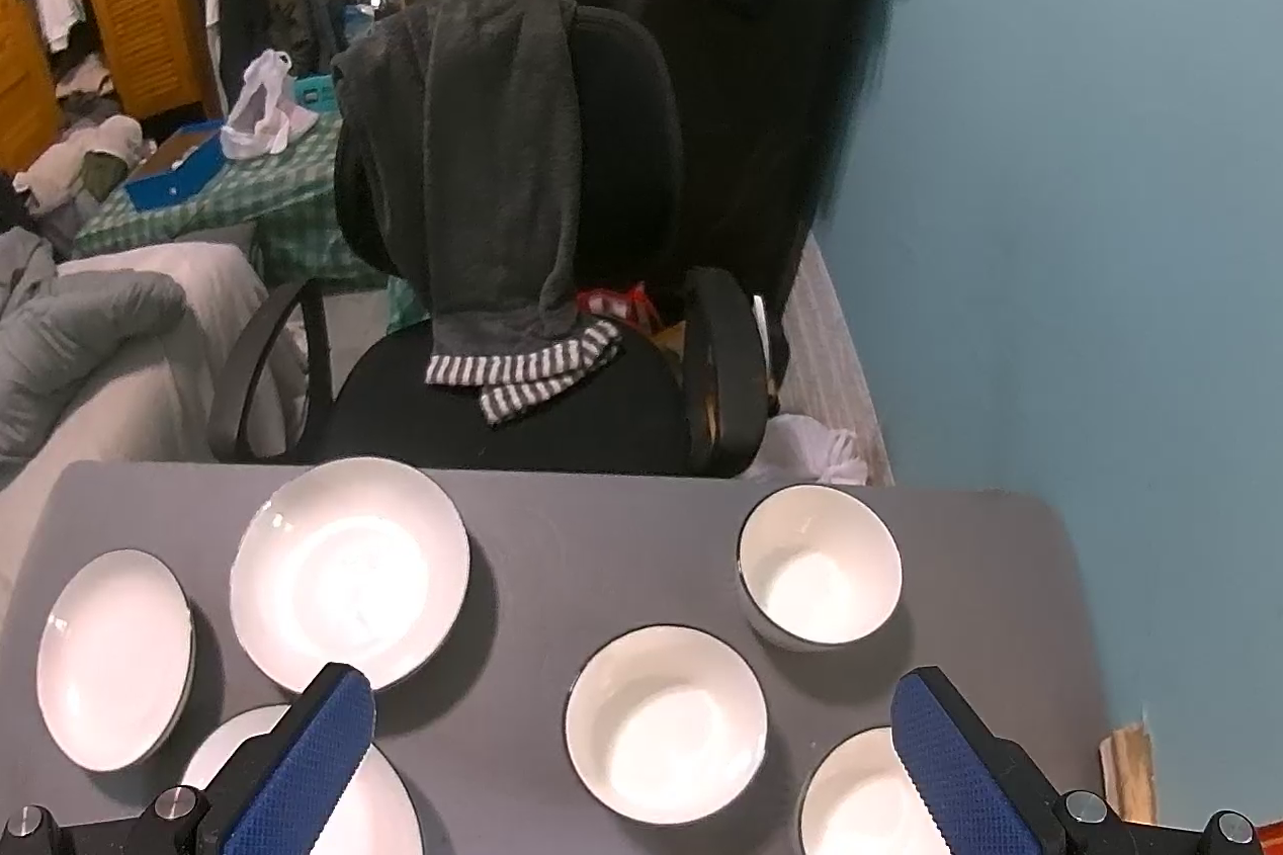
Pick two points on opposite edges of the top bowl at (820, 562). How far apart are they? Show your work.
Physical span ≈ 10.7 cm
Edges: (819, 486), (819, 647)
Span in the image = 647 − 486 = 161 px
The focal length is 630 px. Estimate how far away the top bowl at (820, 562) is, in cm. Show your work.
Distance = focal length × physical span / span in the image = 630 × 10.7 / 161 = 41.9 cm
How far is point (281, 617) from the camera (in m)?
0.366
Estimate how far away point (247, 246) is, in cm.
122.2
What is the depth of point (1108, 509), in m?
0.399
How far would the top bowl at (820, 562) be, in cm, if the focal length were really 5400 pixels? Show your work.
Distance = focal length × physical span / span in the image = 5400 × 10.7 / 161 = 358.9 cm
